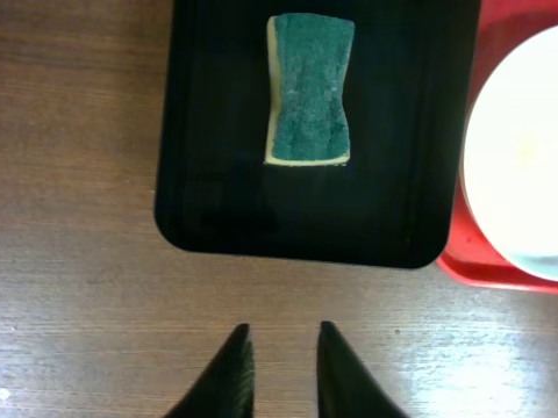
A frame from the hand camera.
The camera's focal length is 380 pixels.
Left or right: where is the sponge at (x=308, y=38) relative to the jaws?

right

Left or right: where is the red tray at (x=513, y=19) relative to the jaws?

right

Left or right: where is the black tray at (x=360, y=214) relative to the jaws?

right

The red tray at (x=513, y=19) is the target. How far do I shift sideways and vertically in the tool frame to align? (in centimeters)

right by 16.8, up by 7.7

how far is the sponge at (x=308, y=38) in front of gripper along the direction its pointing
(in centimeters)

18.4

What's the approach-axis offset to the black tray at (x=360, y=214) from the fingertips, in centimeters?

17.7

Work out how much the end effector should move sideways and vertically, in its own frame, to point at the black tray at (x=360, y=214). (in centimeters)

right by 5.4, down by 5.3

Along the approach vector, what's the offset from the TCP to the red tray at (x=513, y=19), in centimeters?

24.3

